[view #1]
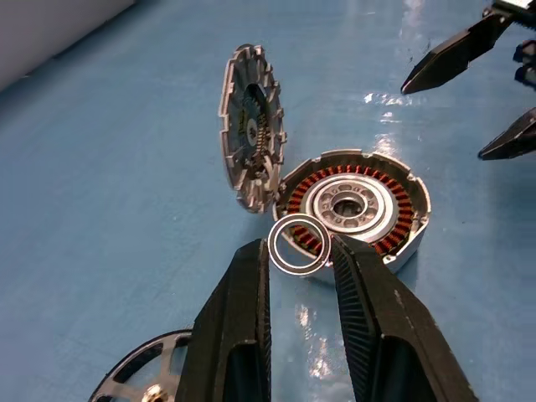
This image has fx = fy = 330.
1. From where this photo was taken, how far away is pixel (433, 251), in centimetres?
around 21.4 cm
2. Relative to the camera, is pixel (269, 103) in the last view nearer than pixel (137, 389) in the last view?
no
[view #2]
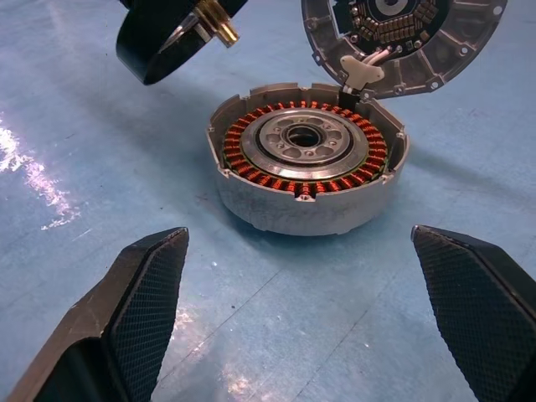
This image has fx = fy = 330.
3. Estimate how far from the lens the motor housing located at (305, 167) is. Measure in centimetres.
around 14.6 cm
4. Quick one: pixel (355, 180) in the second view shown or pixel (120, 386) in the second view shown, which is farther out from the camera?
pixel (355, 180) in the second view shown
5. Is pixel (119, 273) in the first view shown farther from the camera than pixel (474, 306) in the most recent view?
yes
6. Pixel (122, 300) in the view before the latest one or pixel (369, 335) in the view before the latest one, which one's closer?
pixel (369, 335) in the view before the latest one
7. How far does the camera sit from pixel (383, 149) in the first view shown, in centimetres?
around 28.0 cm
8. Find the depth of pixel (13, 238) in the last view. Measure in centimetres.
around 15.9 cm
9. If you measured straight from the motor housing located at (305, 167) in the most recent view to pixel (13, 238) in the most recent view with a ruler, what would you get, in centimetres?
around 14.4 cm
